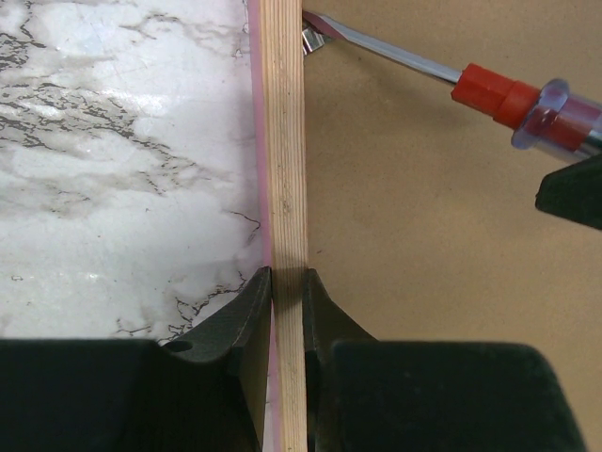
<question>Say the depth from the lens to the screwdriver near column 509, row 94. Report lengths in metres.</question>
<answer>0.104 m</answer>
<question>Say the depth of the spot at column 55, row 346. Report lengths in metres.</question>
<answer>0.035 m</answer>
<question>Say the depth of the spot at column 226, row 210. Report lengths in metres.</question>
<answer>0.153 m</answer>
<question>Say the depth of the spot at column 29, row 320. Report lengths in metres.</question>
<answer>0.141 m</answer>
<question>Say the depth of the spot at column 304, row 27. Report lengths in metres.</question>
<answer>0.133 m</answer>
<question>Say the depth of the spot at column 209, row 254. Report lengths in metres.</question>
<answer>0.156 m</answer>
